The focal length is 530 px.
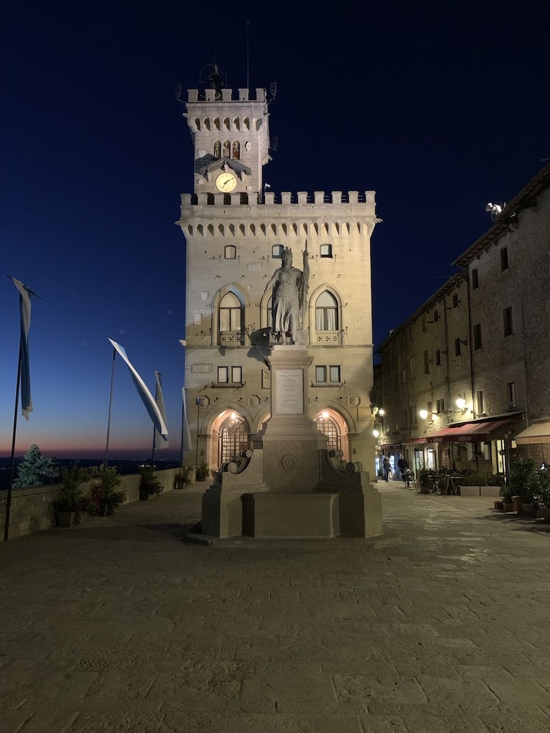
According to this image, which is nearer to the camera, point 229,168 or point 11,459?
point 11,459

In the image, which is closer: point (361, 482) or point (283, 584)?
point (283, 584)

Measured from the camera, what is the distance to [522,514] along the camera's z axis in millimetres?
14336

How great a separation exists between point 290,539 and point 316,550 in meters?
0.65

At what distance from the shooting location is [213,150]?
38.8 meters

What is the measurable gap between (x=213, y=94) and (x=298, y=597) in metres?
40.1

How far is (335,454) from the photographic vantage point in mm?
10859

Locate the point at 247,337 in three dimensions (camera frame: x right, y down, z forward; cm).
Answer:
(-176, -185, 3394)

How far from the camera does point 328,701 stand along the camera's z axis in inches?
143

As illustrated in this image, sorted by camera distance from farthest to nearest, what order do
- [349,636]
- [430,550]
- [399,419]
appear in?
[399,419], [430,550], [349,636]

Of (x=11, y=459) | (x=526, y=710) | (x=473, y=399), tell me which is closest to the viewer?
(x=526, y=710)

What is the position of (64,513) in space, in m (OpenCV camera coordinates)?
(-4.96, 3.46, 12.54)

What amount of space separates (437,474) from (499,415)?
4082 mm

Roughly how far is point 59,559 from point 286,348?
19.8 ft

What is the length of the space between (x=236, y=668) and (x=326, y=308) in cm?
3110

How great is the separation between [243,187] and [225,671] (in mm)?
36794

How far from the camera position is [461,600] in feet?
20.0

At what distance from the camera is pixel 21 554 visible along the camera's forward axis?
9047 mm

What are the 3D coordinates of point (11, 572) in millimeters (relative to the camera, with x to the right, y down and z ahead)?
(-3768, 2948, 7633)

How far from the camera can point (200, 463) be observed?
32.3 m

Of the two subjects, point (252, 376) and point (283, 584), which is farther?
point (252, 376)

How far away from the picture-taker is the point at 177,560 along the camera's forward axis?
830 cm

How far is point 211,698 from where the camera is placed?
12.1 ft
